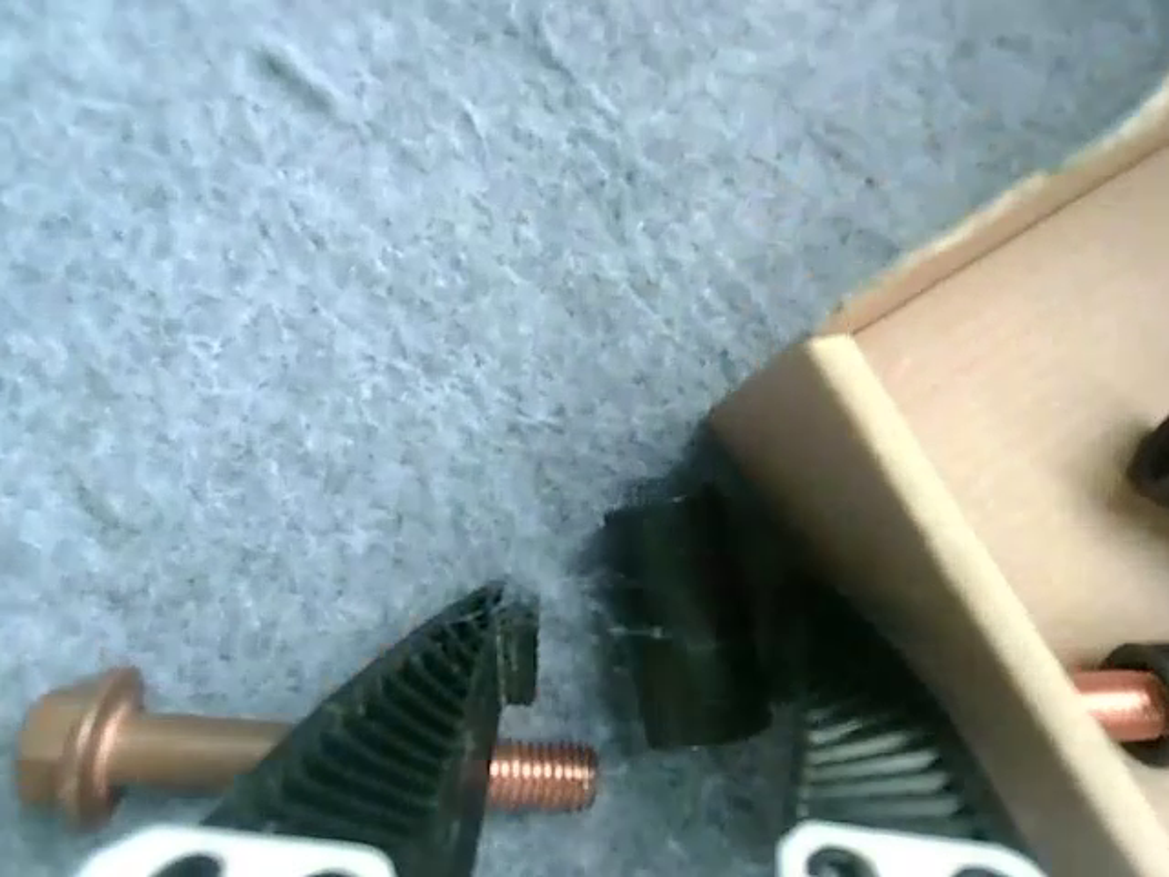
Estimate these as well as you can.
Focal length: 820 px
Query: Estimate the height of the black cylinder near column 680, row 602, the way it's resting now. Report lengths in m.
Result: 0.016
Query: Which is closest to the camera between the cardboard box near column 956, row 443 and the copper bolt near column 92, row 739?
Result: copper bolt
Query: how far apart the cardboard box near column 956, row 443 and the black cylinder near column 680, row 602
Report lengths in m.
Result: 0.054
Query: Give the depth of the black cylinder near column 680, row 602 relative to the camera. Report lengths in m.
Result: 0.112
